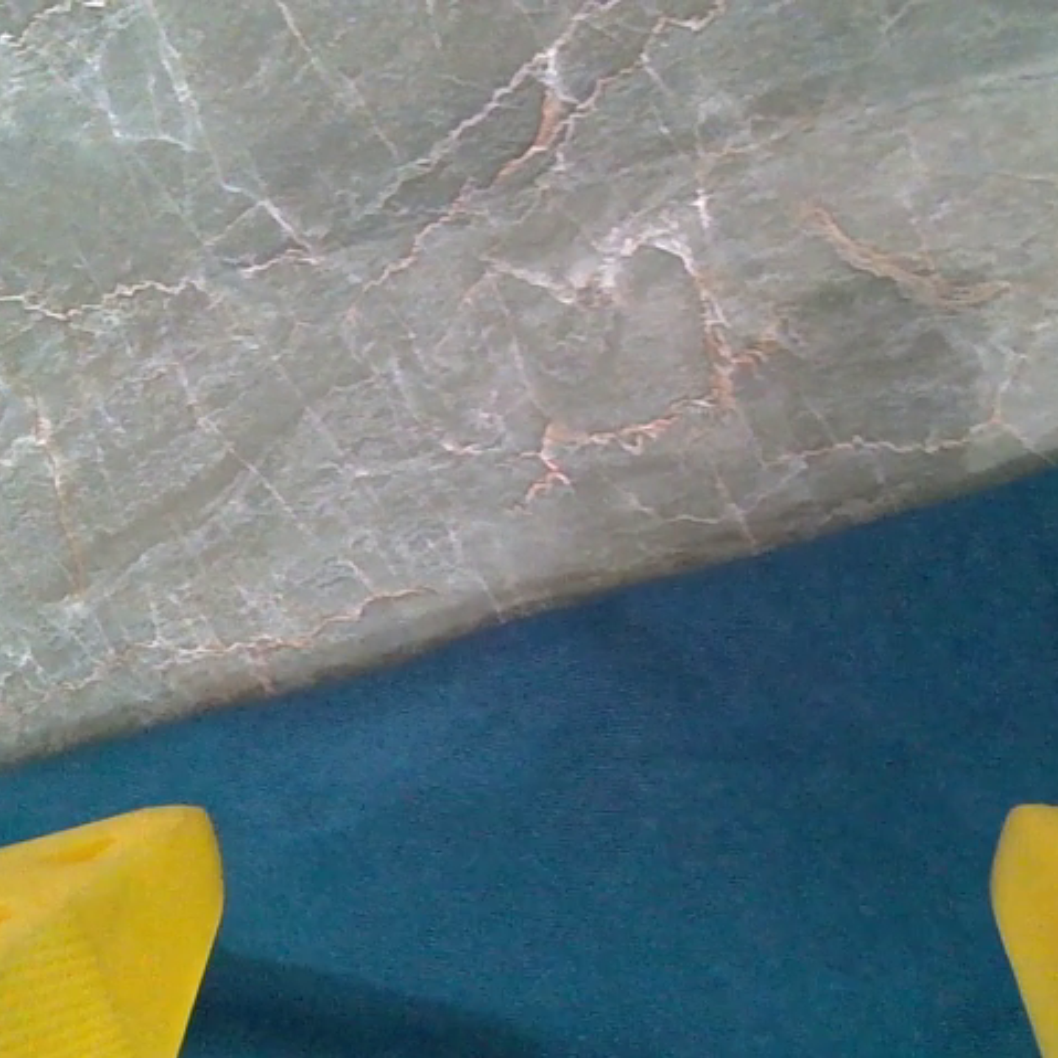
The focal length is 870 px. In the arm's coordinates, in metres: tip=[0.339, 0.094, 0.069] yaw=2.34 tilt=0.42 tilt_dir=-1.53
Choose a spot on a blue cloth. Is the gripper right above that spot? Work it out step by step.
Blue cloth: pixel (685, 816)
Going straight down, the gripper lands at: (705, 685)
Offset right in the image ≈ -0.003 m
Offset up in the image ≈ -0.023 m
Image right, in the arm's axes = (cos(yaw), sin(yaw)) = (cos(2.34), sin(2.34)) = (-0.696, 0.718)
Image up, in the arm's axes = (-sin(yaw), cos(yaw)) = (-0.718, -0.696)
Move = offset right × image right + offset up × image up = -0.003 × (-0.696, 0.718) + (-0.023) × (-0.718, -0.696) = (0.019, 0.014) m
Target = tip + move = (0.339, 0.094) + (0.019, 0.014) = (0.358, 0.108) m
Distance to move = √(0.019² + 0.014²) = 0.024 m
Lined up (within 0.02 m)? 0.024 ≥ 0.02, so no
